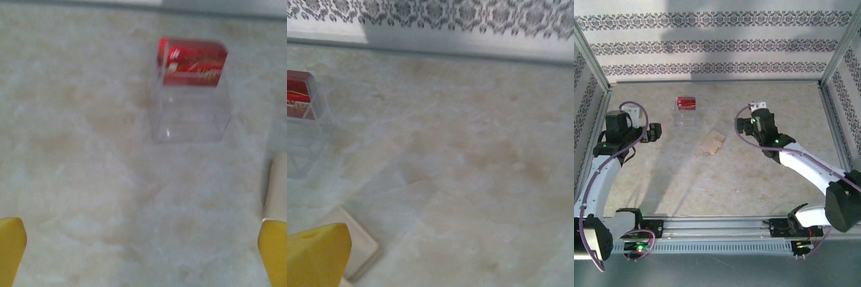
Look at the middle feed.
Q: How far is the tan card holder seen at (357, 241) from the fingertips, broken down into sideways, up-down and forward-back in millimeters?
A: 114 millimetres left, 127 millimetres down and 110 millimetres forward
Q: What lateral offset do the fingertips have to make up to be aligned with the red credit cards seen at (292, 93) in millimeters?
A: 229 millimetres left
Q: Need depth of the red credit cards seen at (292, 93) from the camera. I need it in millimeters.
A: 310 millimetres
